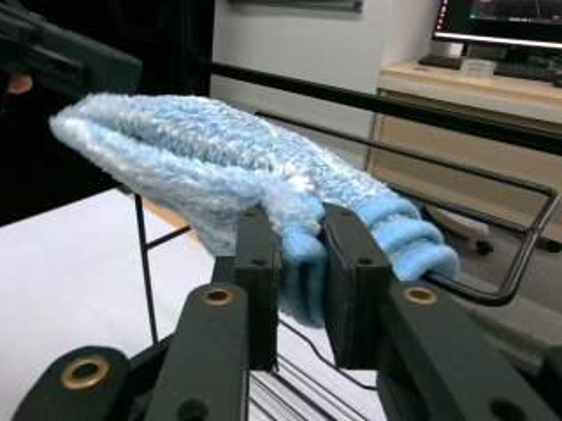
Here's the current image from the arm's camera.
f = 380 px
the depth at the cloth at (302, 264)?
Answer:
8.8 centimetres
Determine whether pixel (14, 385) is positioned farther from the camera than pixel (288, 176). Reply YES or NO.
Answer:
YES
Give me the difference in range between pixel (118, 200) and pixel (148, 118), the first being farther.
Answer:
54.3 centimetres
